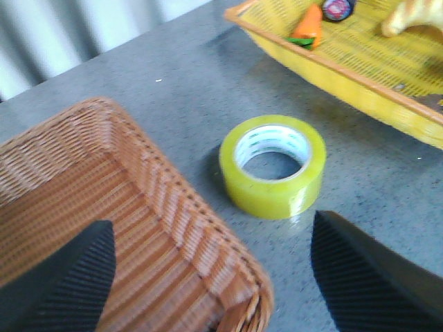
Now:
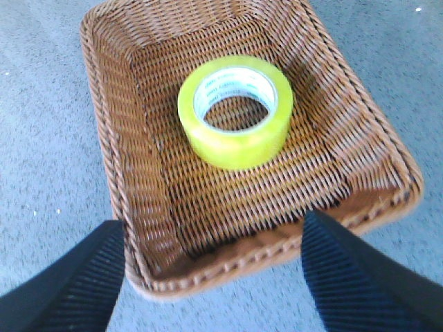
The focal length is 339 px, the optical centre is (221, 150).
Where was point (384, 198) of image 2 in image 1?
[237, 318]
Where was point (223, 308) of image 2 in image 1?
out of view
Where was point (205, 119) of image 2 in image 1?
hidden
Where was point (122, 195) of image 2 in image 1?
out of view
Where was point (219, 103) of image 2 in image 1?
hidden
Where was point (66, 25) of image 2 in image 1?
out of view
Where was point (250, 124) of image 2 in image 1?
hidden
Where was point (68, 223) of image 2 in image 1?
out of view
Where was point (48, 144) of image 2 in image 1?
out of view
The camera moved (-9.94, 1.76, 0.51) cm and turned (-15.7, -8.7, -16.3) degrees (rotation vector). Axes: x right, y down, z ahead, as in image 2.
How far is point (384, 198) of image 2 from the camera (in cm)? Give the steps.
Match in image 1: (237, 318)
Lens distortion: small
Without the rotation = (237, 318) rotated by (15.7, 8.7, 16.3) degrees = (253, 221)
Shift in x = 253 − 384 = -131 px
Pixels from centre = 253 − 221 = 32 px
Depth = (focal length × move right − pixels from centre × move ahead) ÷ shift = (339 × (-9.94) − 32 × 0.51) ÷ (-131) = (-3369.66 − 16.32) ÷ (-131) = -3385.98 ÷ (-131) = 25.8 cm
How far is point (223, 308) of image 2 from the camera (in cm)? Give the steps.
Match in image 1: out of view, so can't triangulate
Depth by eye ≈ 29.8 cm
